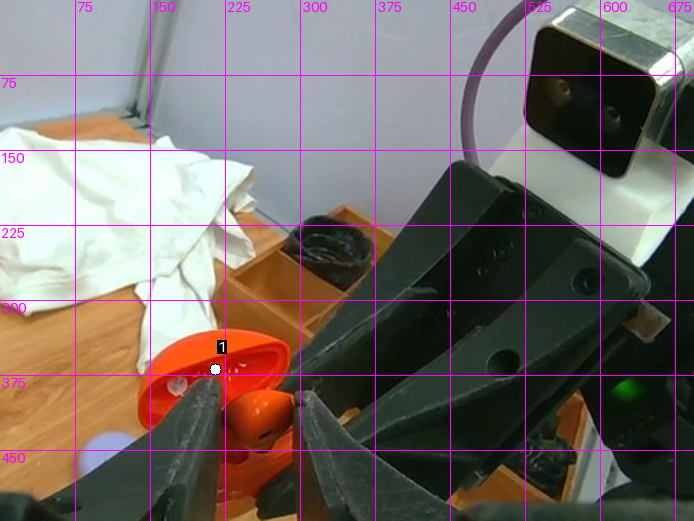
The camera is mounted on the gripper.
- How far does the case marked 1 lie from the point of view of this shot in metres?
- 0.161 meters
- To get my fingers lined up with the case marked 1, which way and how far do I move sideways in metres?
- 0.011 meters to the left
